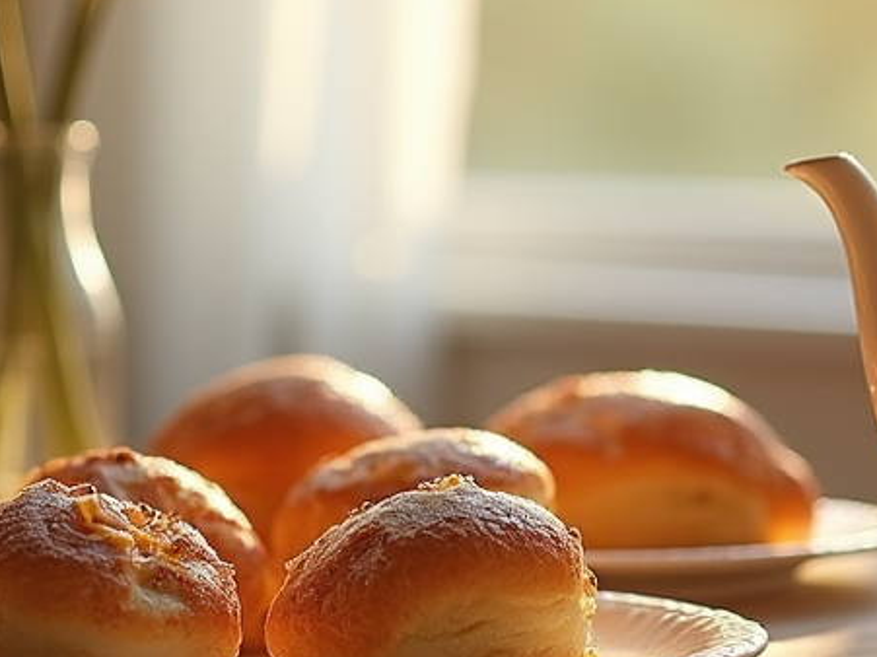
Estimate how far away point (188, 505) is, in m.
0.932
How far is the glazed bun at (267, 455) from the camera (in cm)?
112.3
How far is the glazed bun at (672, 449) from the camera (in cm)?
113.5
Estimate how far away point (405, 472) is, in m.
0.978
